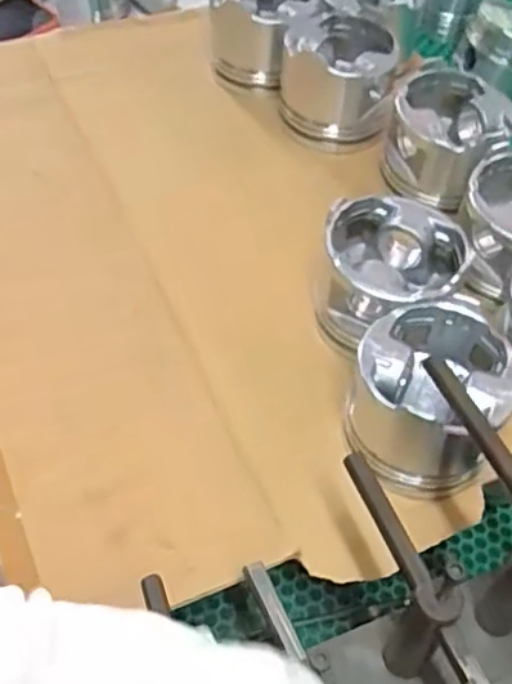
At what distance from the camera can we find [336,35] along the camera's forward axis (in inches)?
29.79

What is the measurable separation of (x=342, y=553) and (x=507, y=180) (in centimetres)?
35.2

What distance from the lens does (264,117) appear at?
78.2 centimetres

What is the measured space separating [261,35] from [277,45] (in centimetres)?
1.7

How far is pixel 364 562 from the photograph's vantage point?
1.543ft

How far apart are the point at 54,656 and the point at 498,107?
23.33 inches

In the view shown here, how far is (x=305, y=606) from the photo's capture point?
0.554m

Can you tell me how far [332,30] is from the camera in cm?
75.3

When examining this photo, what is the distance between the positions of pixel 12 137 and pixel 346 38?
333mm

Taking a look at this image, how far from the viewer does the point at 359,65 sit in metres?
0.705

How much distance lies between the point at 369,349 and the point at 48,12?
805mm

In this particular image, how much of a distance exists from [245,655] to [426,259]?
1.218ft

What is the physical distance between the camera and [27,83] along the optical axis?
0.799 m

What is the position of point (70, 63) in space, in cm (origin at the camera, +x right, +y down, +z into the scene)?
(-19.0, -28.3, 82.1)

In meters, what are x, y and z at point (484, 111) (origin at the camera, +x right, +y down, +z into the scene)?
(0.202, -0.202, 0.690)

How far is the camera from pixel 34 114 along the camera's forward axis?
0.780 metres

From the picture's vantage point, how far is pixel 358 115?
2.352ft

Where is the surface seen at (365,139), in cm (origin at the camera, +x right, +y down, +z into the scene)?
(10.4, -18.8, 73.6)
